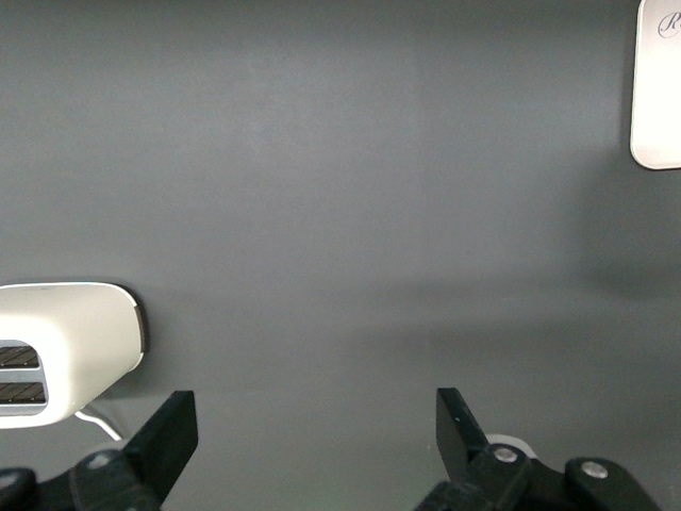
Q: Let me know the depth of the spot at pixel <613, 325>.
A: around 22.5 inches
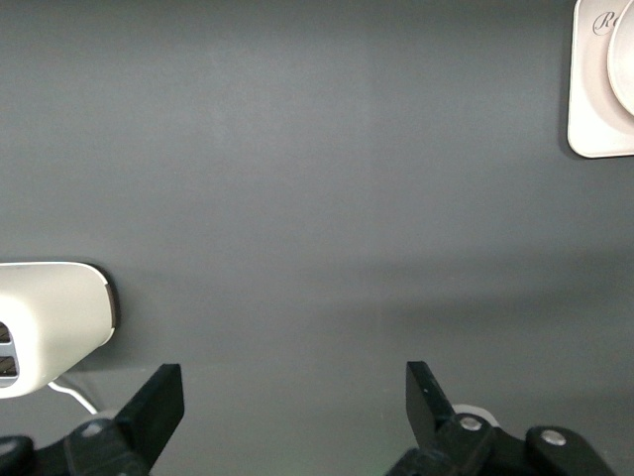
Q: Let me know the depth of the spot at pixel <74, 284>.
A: around 20.4 inches
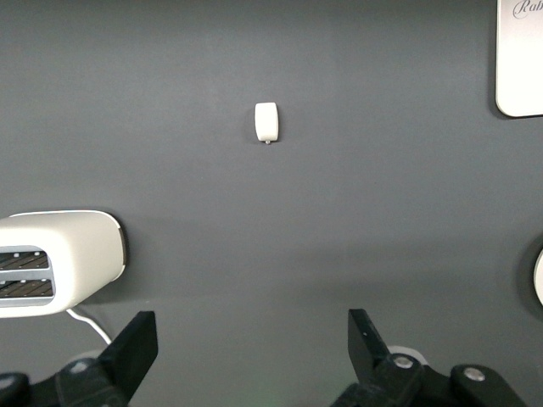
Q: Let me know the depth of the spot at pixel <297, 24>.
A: around 21.5 inches
